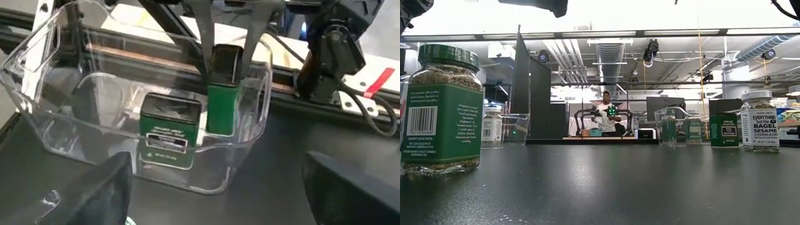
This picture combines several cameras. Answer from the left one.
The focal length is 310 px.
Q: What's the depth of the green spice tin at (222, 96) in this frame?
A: ~30.2 centimetres.
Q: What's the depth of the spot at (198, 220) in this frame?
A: ~32.1 centimetres.
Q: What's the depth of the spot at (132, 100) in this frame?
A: ~42.7 centimetres.
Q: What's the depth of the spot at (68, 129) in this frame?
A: ~30.8 centimetres.
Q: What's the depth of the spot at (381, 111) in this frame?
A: ~43.6 centimetres.
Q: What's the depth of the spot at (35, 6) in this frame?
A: ~202.1 centimetres.
